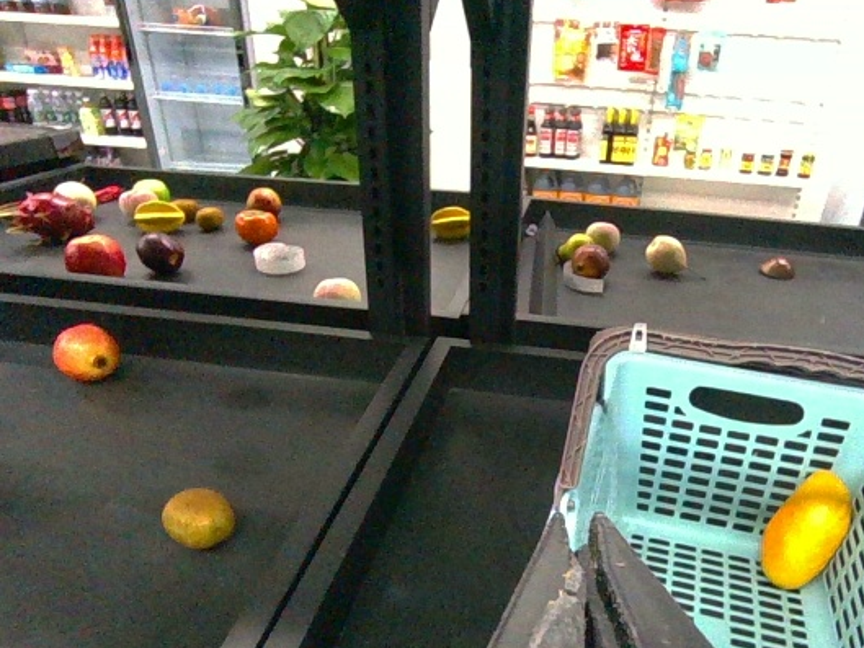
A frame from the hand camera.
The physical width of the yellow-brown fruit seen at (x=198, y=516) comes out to 3 inches.
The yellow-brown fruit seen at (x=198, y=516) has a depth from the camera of 25 inches.
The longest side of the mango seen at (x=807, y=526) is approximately 4 inches.
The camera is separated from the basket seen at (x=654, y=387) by 25 inches.
